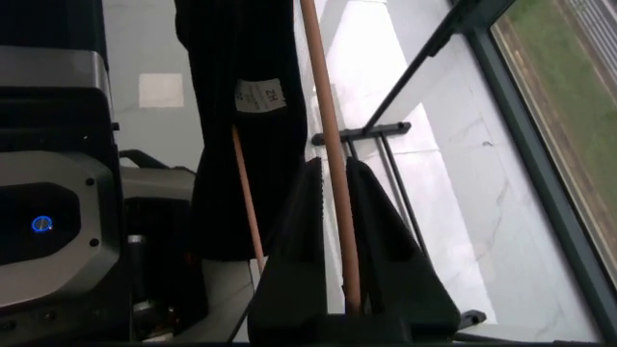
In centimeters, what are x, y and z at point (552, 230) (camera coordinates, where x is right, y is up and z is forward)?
(95.5, -22.1, 119.8)

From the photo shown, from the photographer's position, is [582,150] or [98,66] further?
[582,150]

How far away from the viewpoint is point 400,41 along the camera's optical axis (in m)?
1.393

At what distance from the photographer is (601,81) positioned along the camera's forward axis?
1078mm

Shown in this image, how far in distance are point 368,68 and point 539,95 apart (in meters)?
0.712

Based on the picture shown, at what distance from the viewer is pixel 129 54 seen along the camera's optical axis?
3.486ft

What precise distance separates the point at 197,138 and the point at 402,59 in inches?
36.64

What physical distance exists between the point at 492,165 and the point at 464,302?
55.8cm

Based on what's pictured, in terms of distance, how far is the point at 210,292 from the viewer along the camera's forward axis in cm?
69.2

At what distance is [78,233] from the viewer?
0.295m

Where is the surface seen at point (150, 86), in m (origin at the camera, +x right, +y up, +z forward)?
(-0.524, 0.294, 1.043)

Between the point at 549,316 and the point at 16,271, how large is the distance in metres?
1.422

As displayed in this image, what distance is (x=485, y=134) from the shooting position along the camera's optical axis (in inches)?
51.31

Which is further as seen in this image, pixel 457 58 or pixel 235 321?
pixel 457 58

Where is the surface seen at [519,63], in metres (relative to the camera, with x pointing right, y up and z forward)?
(0.924, 0.482, 1.345)

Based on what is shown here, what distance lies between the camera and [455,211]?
3.768ft

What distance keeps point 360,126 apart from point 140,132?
0.762 metres

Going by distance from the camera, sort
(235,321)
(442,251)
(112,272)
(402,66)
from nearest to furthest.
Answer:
(112,272), (235,321), (442,251), (402,66)

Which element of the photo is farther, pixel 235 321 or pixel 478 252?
pixel 478 252

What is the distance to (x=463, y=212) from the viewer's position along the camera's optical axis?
1153 mm

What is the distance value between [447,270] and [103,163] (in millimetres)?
1065

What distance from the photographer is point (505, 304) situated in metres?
1.057

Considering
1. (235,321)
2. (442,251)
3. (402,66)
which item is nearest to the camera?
(235,321)
